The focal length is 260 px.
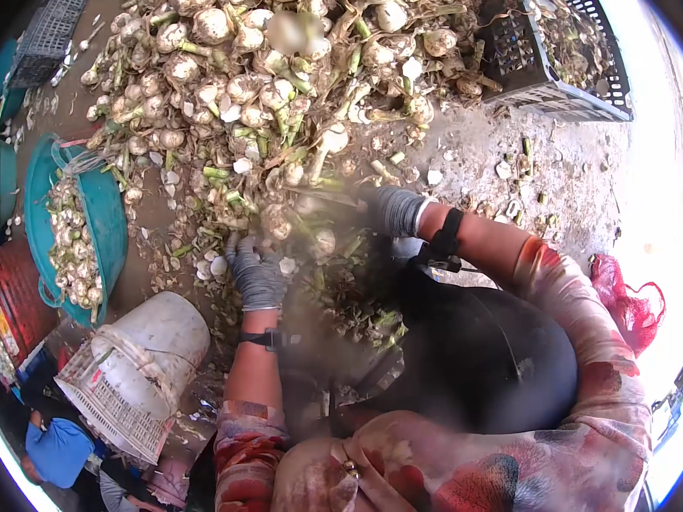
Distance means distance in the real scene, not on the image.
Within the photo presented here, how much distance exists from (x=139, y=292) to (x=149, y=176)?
34.3cm

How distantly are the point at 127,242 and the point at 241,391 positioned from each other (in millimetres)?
541

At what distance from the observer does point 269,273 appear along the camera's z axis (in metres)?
0.39

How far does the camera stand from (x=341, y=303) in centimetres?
55.0

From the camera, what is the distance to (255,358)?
1.100 feet

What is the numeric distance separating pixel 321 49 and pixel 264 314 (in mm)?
394

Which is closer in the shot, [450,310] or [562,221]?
[450,310]

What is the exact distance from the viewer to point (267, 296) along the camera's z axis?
1.249 ft

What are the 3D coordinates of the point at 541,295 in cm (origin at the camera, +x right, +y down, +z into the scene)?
(23.4, 4.4, 23.9)

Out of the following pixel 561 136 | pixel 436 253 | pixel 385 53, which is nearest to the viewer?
pixel 385 53

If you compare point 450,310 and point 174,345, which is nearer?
point 450,310

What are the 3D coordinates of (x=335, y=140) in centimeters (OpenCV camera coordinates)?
(-1.0, -18.6, 39.6)

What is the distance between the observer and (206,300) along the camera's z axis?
593 millimetres

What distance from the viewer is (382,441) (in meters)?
0.17

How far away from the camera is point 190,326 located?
1.805ft

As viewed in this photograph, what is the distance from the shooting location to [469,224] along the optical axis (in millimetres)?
315

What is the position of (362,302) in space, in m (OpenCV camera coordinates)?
(0.045, 0.099, 0.545)

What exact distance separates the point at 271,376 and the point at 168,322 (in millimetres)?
347

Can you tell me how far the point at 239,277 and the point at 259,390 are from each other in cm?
17.9

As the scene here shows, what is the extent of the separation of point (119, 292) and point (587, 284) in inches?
41.91

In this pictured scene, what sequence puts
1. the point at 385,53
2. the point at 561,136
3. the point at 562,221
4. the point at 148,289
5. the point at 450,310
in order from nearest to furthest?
the point at 450,310 < the point at 385,53 < the point at 561,136 < the point at 562,221 < the point at 148,289

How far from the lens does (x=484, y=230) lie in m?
0.31

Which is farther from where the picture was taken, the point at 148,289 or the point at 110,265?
the point at 148,289
